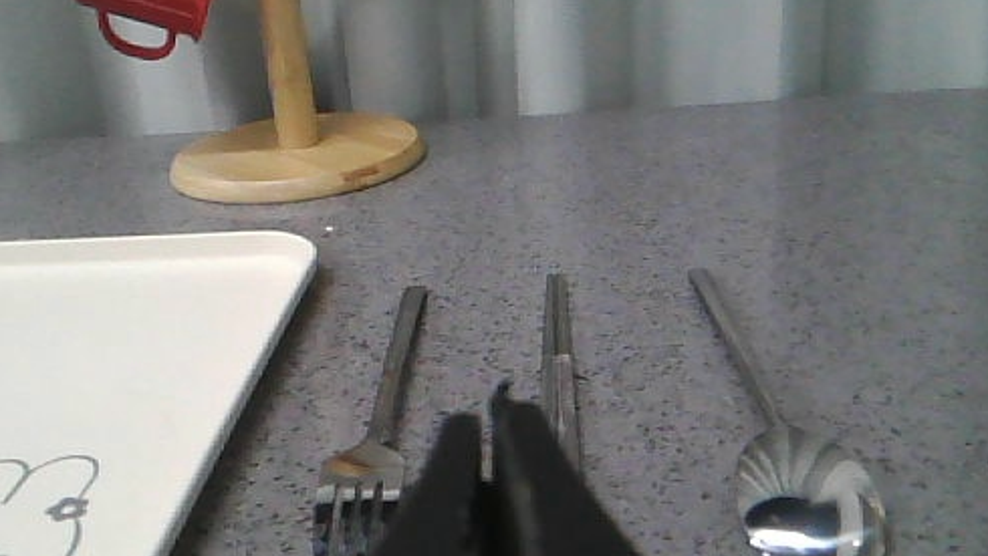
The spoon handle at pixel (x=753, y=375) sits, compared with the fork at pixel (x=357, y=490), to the right in the photo.
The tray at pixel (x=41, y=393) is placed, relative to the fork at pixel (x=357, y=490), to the left in this shot.
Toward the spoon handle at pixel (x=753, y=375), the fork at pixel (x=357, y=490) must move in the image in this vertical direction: up.
